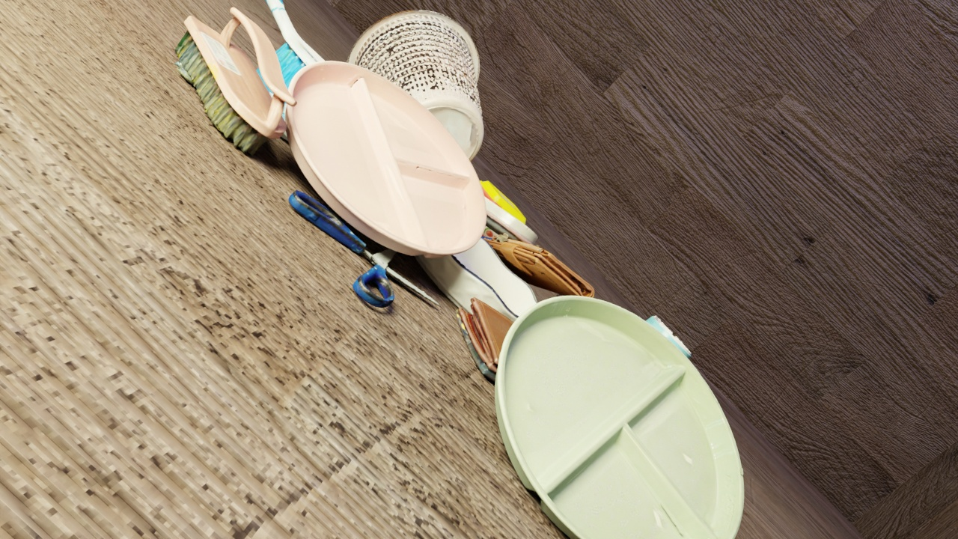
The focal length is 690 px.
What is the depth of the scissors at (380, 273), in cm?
57.6
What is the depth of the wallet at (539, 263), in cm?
87.7
